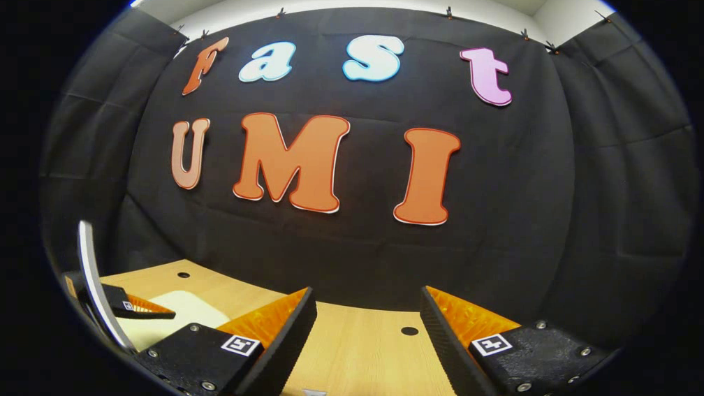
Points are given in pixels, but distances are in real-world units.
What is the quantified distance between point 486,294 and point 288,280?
683 millimetres

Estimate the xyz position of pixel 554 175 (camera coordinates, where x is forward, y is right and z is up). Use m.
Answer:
(0.527, 0.686, 0.080)

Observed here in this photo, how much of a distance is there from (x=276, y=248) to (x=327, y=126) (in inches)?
18.24

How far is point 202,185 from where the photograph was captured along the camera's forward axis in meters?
0.706

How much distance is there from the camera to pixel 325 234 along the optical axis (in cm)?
66.0

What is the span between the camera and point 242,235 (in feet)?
2.309

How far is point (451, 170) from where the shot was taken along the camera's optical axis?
59.1 centimetres

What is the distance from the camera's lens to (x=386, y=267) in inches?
25.51

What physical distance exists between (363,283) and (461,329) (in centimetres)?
62.8

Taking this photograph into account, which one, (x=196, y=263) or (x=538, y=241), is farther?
(x=196, y=263)

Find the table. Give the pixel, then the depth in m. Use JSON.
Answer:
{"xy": [364, 360], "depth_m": 0.408}

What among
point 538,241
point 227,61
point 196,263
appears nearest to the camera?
point 538,241

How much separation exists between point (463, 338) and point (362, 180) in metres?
0.568

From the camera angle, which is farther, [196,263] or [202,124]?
[196,263]

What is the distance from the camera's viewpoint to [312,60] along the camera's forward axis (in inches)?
24.28

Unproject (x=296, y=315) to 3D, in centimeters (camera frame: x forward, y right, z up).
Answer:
(11.0, -3.3, -7.6)

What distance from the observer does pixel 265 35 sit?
24.84 inches

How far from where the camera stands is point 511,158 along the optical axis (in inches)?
21.89
